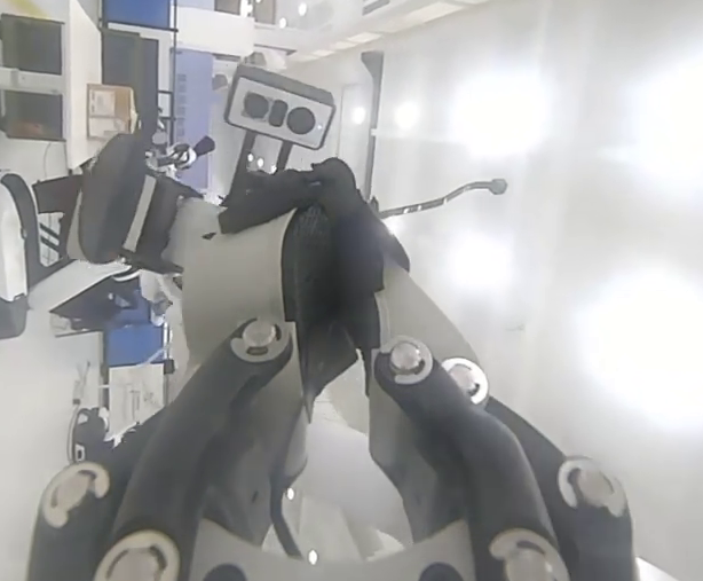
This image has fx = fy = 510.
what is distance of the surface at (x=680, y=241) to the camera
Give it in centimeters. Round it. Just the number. 395
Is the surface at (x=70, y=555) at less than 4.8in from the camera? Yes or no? yes
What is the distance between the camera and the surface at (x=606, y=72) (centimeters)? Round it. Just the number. 432
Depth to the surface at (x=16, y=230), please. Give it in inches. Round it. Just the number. 81
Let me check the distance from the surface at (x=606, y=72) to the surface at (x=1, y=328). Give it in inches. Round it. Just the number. 188
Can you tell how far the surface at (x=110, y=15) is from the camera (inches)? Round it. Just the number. 200
